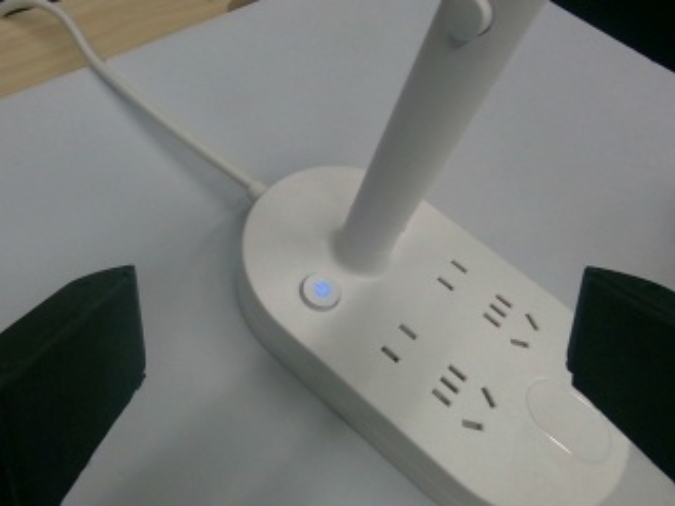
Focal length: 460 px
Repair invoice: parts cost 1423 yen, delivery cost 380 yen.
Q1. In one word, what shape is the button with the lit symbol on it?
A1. Round

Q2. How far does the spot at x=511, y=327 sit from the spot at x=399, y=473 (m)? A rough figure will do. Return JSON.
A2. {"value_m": 0.08}

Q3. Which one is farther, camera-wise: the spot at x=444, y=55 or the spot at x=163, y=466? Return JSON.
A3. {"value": "spot at x=163, y=466"}

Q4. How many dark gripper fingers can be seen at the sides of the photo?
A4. There are two dark gripper fingers.

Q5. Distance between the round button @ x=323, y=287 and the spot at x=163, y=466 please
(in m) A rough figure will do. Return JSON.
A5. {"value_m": 0.09}

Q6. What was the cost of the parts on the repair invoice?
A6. 1423 yen

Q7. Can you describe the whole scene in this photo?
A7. A white device with power sockets and an upright pole rests on a pale surface, with a cable running from one end. A button with a lit symbol sits near the pole. Dark gripper fingers reach in from the sides, and a wood-coloured surface shows in the top left corner.

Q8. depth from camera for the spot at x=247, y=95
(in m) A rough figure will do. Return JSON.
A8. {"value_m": 0.28}

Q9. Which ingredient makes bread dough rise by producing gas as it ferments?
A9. Yeast

